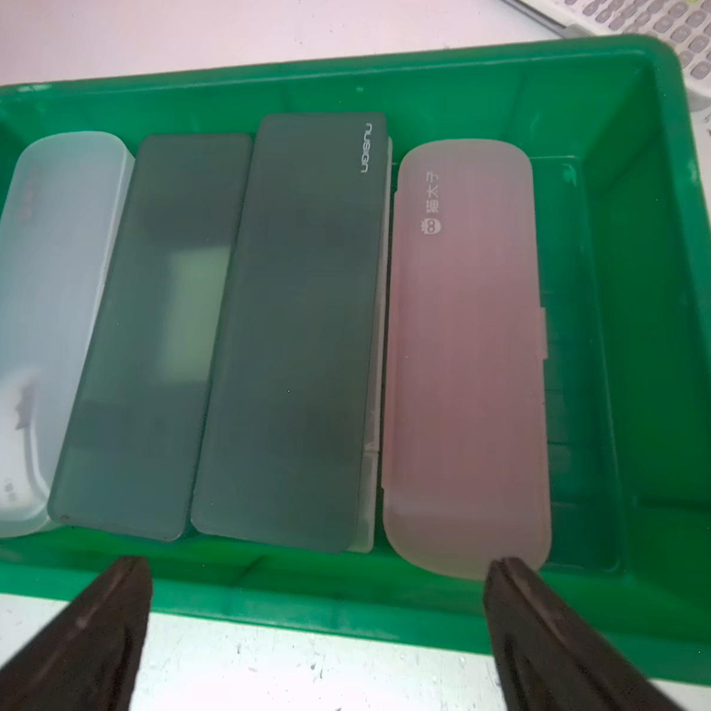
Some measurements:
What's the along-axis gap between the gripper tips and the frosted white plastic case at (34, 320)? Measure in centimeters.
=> 14.2 centimeters
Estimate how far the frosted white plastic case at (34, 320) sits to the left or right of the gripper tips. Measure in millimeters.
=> Left: 166 millimeters
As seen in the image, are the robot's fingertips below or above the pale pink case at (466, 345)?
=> Below
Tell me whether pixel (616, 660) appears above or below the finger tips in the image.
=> Below
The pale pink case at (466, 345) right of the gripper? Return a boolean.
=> True
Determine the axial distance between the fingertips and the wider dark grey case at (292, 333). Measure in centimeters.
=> 11.5 centimeters
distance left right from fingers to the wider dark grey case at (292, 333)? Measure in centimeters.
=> Left: 2.0 centimeters
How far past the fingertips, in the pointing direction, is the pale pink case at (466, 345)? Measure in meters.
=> 0.125 meters
